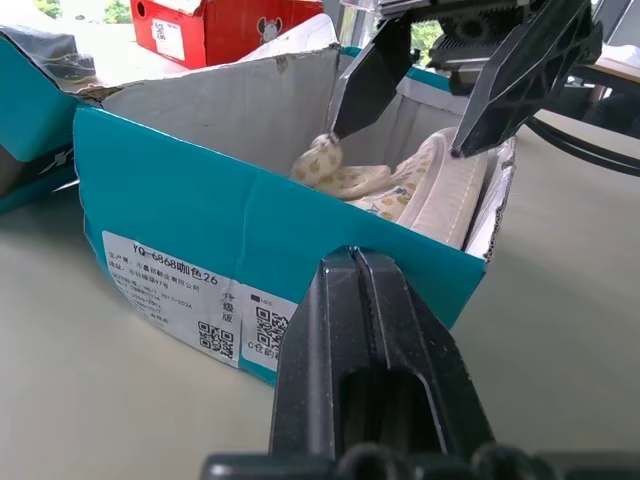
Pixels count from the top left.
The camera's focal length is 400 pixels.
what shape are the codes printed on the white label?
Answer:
Square
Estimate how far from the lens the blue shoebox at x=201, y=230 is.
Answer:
Roughly 12.0 cm from the viewpoint.
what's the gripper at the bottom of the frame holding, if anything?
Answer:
It doesn't appear to be holding anything; its jaws are in front of the teal box.
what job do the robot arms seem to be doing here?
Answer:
They seem to be packing or unpacking shoes at a teal shoebox.
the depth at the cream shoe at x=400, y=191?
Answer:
Maybe 16.5 cm.
